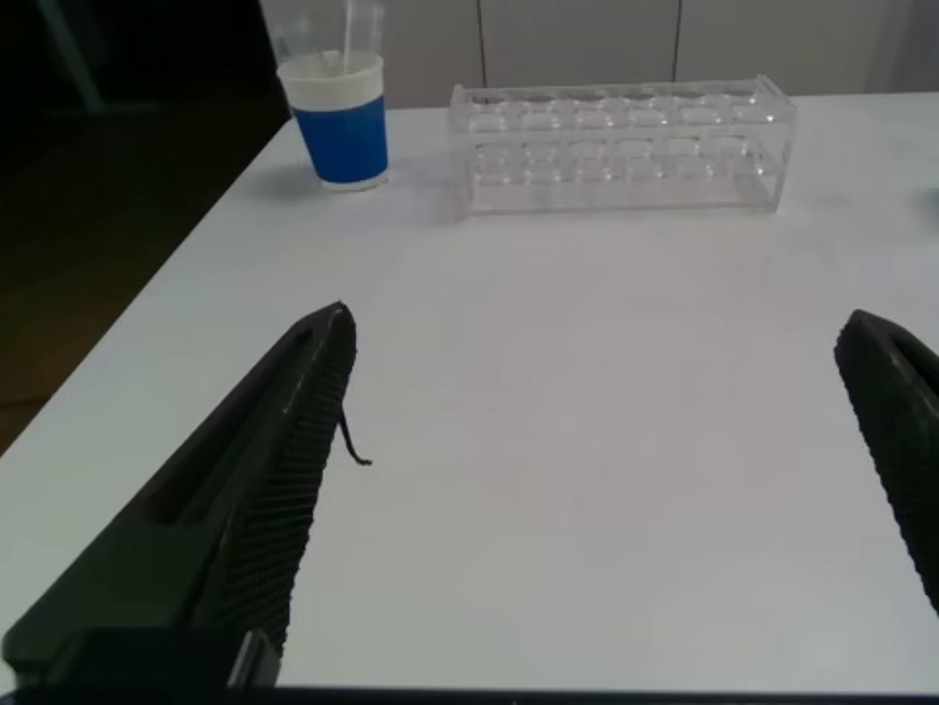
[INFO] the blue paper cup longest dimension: 9.9 cm.
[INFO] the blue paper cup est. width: 6.3 cm.
